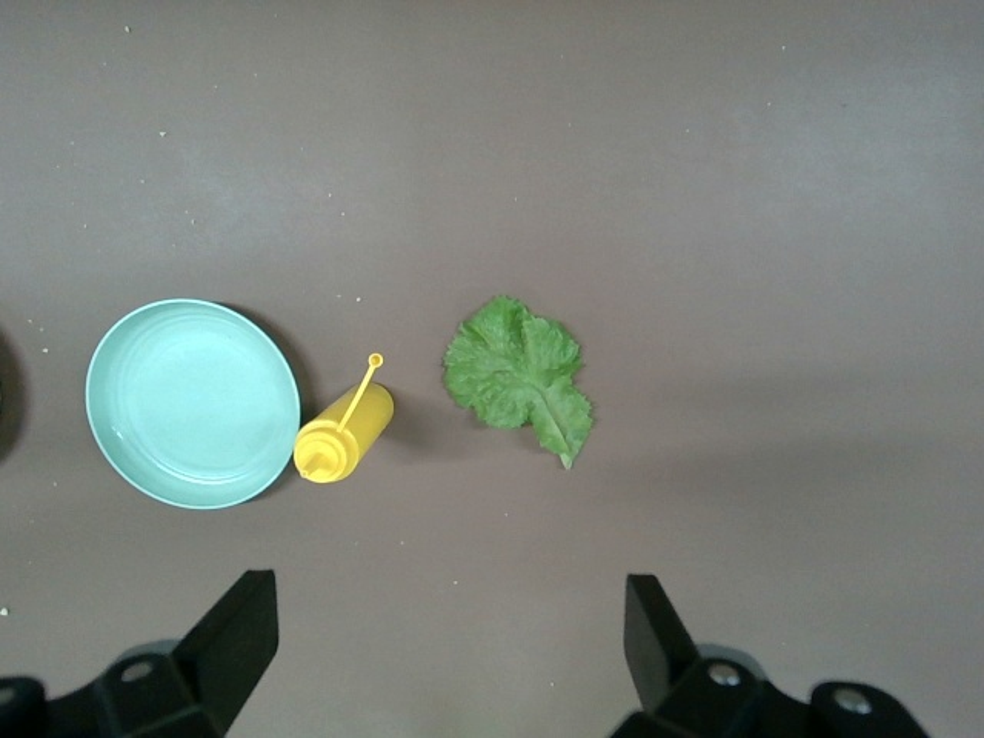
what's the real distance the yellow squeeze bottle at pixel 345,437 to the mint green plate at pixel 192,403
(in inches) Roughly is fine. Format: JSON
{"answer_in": 9}
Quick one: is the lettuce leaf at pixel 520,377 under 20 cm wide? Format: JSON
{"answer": true}
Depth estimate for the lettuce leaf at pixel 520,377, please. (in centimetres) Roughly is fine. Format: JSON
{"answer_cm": 54}
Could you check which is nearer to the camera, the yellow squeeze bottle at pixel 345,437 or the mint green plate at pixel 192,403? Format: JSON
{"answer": "yellow squeeze bottle"}
